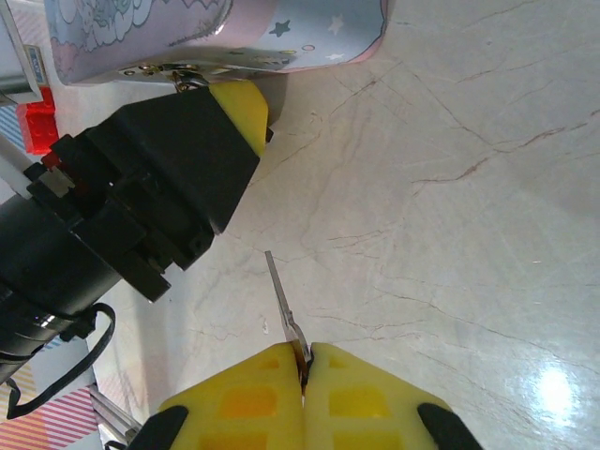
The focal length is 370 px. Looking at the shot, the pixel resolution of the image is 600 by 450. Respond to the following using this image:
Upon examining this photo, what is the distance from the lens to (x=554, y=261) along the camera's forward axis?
117mm

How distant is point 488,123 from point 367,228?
0.065 m

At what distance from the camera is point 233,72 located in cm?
16.7

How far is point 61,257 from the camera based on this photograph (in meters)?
0.137

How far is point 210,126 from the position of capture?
5.71 inches

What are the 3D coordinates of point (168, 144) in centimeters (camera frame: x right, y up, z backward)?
(-4.7, 3.0, -13.6)

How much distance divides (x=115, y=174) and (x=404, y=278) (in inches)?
4.82

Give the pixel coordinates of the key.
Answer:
(279, 292)

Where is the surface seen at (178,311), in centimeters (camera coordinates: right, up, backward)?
(-10.5, -7.6, -32.9)

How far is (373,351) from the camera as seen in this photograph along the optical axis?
17.7cm

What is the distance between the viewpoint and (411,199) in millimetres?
149

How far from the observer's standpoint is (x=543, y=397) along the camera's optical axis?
126 millimetres

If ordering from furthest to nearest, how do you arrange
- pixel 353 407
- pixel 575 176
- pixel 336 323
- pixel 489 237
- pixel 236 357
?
1. pixel 236 357
2. pixel 336 323
3. pixel 489 237
4. pixel 575 176
5. pixel 353 407

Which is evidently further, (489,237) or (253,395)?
(489,237)

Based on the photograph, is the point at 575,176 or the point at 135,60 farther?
the point at 135,60

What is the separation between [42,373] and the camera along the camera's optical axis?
2.049 feet

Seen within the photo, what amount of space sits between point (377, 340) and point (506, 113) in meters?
0.110

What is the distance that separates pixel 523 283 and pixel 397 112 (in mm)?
78
